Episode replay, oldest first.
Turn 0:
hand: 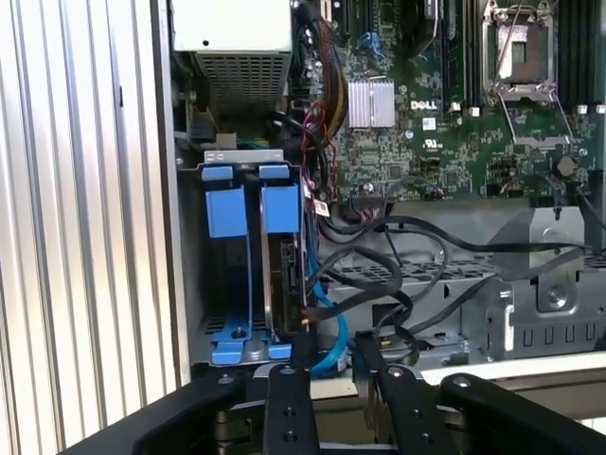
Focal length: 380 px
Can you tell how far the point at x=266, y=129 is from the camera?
roughly 12.6 inches
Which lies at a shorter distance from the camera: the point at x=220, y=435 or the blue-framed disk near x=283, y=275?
the point at x=220, y=435
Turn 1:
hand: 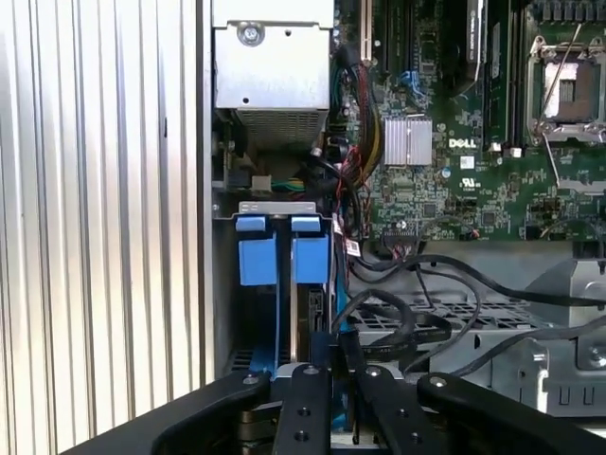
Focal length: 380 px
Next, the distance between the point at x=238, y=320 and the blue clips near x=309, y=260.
roughly 4.9 inches
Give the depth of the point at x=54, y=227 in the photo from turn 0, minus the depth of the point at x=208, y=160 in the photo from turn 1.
5.6 inches
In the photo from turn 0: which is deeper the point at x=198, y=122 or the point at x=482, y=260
the point at x=482, y=260
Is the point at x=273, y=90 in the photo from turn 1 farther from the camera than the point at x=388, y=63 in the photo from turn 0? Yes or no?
no
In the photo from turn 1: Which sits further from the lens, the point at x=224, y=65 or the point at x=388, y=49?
the point at x=388, y=49
